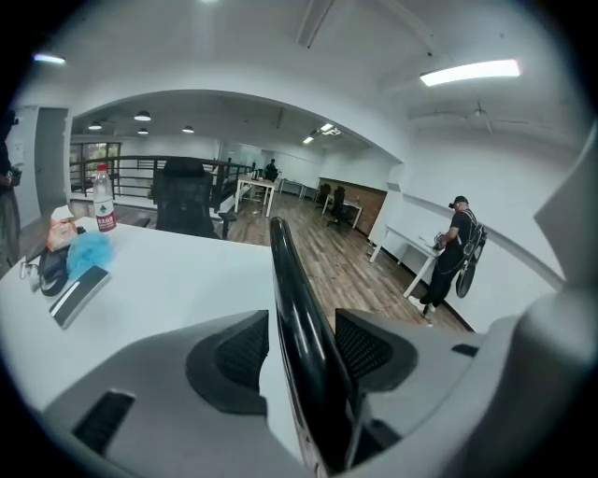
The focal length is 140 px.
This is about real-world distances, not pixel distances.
Operator: Straight-line distance, the point at (319, 214) to the point at (373, 216)?
Robot: 1.9 metres
Operator: Say which is nearer to the lens: the point at (402, 229) or the point at (202, 147).
Robot: the point at (402, 229)
Operator: How much further away from here is the point at (372, 296) than the point at (200, 305)?
Robot: 1.4 metres
Operator: Please tell me the depth of the point at (187, 165) as seen from the camera.
Robot: 0.9 metres
Operator: Order the point at (319, 214) and the point at (373, 216) by distance to the camera: which is closest?
Robot: the point at (373, 216)
